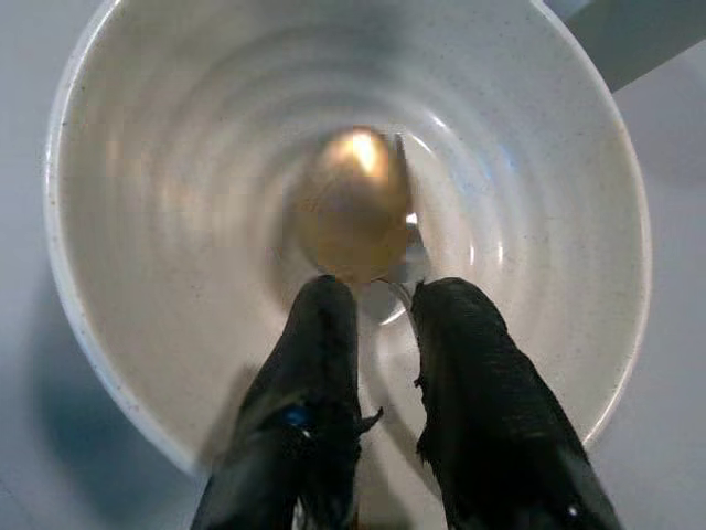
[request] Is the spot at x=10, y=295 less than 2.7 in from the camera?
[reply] no
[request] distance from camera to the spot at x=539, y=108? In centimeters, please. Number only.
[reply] 13.9
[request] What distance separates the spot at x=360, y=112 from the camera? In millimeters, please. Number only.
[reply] 148
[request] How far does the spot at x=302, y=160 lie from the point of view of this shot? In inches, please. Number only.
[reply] 5.6
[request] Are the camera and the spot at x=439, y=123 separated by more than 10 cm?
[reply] yes
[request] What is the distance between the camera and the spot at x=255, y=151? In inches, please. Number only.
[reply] 5.4
